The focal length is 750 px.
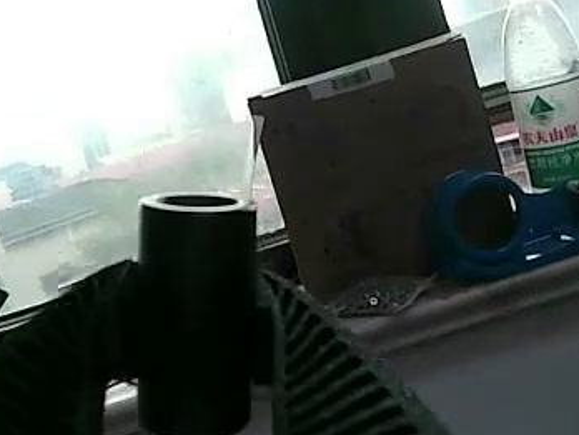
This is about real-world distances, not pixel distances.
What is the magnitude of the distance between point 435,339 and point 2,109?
54.4 cm

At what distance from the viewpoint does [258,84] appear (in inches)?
34.42

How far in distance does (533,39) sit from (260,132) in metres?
0.248

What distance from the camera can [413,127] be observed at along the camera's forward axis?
62.5 centimetres

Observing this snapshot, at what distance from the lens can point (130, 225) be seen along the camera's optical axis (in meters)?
0.876

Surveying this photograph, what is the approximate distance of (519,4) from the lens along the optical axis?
660 millimetres

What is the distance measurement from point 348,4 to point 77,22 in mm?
312

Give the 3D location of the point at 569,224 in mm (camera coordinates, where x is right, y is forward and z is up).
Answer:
(221, 629, -4)

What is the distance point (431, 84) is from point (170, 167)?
1.187ft

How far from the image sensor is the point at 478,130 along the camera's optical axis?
2.065ft

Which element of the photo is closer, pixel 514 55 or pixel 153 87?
pixel 514 55

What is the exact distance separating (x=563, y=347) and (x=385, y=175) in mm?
196

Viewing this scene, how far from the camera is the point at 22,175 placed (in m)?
0.855

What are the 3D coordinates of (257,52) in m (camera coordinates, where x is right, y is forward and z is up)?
(-0.037, 0.873, 0.192)

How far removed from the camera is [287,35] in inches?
33.52

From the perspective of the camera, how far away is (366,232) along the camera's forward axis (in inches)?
24.78

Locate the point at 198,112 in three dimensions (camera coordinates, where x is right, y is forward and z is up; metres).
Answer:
(-0.105, 0.869, 0.122)

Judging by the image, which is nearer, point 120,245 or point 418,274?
point 418,274

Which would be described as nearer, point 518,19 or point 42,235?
point 518,19

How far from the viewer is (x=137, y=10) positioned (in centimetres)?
85.0

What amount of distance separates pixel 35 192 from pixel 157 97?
18.0 cm
